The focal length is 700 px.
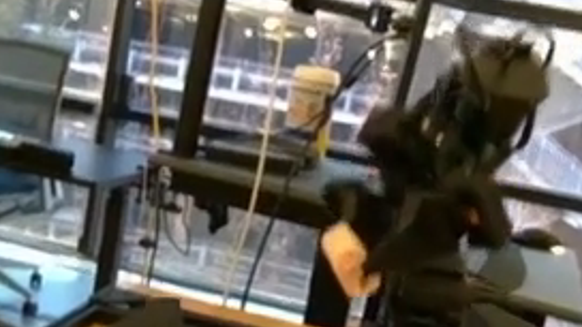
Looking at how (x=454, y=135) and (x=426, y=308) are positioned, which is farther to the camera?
(x=426, y=308)

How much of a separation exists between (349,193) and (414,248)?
97 millimetres

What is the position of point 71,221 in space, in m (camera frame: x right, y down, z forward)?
(-1.125, 0.297, 3.483)

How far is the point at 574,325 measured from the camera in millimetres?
1117

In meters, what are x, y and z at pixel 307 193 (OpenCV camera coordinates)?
(0.026, 0.053, 1.200)

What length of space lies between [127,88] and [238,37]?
65.1 cm

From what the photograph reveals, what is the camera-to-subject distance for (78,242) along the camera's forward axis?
11.441 feet

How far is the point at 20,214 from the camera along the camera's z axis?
2.987 m

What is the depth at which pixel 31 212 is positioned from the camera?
9.989ft

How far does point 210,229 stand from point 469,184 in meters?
1.085

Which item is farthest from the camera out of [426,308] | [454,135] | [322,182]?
[322,182]

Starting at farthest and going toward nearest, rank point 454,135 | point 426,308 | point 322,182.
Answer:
point 322,182, point 426,308, point 454,135

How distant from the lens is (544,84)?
1.883 feet

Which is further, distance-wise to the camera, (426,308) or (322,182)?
(322,182)

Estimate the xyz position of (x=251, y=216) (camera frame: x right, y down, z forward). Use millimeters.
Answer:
(-73, 98, 1255)

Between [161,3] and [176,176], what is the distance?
95.59 inches

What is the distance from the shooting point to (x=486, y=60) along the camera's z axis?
58.6cm

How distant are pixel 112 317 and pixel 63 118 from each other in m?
2.955

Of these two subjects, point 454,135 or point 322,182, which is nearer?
point 454,135

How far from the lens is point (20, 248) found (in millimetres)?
3506

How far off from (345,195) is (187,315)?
0.301 meters

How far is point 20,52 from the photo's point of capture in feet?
10.849

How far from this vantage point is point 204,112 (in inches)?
53.44
